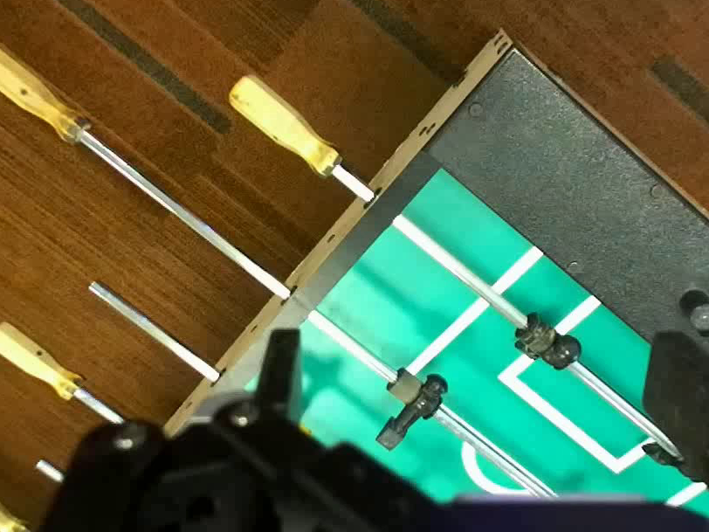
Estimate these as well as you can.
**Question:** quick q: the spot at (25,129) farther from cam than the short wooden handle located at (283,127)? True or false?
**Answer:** true

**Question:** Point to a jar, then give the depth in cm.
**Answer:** not in frame

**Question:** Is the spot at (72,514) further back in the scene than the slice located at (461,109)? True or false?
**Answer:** no slice visible

